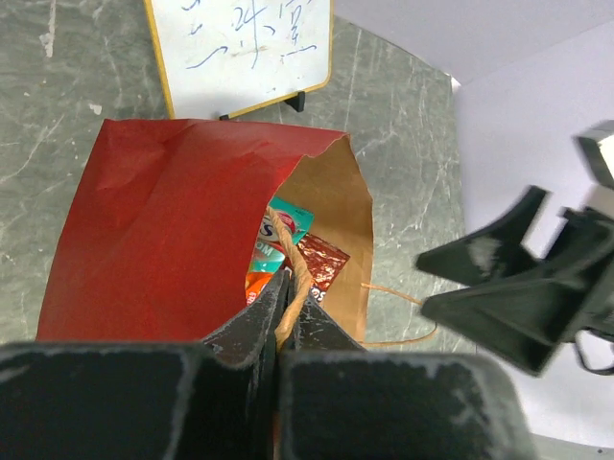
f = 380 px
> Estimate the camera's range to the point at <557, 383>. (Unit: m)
0.780m
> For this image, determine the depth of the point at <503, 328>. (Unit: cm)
24.4cm
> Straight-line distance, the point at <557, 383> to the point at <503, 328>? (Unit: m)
0.715m
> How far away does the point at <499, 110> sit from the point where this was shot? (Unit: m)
0.884m
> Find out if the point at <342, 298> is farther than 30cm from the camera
yes
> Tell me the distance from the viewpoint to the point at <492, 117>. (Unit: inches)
35.3in
